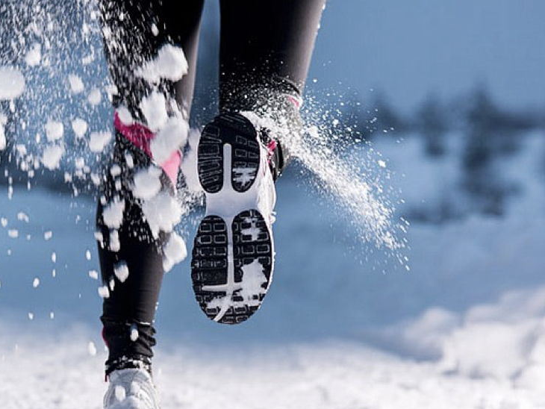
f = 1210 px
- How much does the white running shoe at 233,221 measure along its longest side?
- 0.24 m or so.
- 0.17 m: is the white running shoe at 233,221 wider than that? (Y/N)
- N
